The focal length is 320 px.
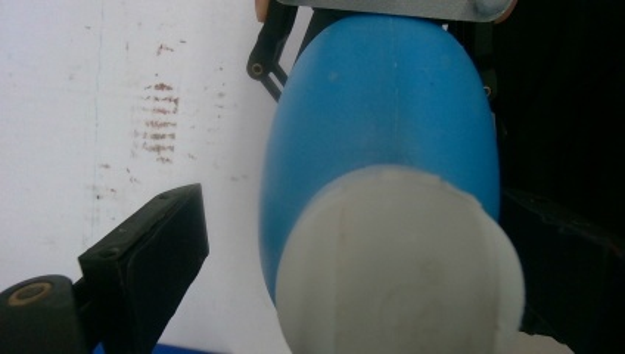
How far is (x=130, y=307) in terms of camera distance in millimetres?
74

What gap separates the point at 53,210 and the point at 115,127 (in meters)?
0.11

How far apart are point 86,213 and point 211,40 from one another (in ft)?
0.68

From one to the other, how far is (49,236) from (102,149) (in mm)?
108

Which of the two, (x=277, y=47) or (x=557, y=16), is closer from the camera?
(x=277, y=47)

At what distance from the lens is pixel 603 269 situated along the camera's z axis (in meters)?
0.07

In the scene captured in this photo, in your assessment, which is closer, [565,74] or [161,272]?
[161,272]

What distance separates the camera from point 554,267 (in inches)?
2.98

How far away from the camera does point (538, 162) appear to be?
1.162 feet

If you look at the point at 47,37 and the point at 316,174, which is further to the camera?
the point at 47,37

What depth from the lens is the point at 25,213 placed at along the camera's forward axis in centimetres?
31.5

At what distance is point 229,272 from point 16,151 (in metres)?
0.24

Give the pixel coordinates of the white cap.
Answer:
(401, 261)

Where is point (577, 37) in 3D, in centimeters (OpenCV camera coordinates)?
(26.5, -14.0, 31.8)

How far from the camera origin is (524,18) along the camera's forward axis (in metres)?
0.34

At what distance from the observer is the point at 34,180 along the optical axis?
12.19 inches

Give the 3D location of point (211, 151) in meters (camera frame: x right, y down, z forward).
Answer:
(-0.093, -0.024, 0.294)

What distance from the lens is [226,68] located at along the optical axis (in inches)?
11.14
